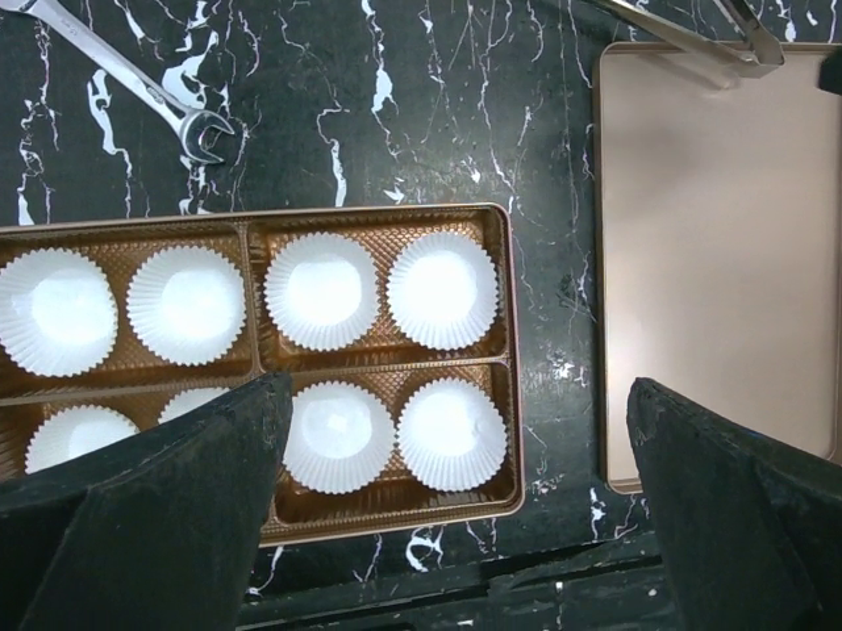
**Say whether the arm needs to shift left or right to align with the small silver wrench at pixel (191, 121).**
Going by the photo, left.

**Looking at the image, is the brown tray at pixel (9, 397) situated on the gripper's left or right?**
From what I can see, left.

**how far in front of the tool tip is the small silver wrench at pixel (191, 121), along the approach
No need to be exact.**
10 inches from the fingertips.

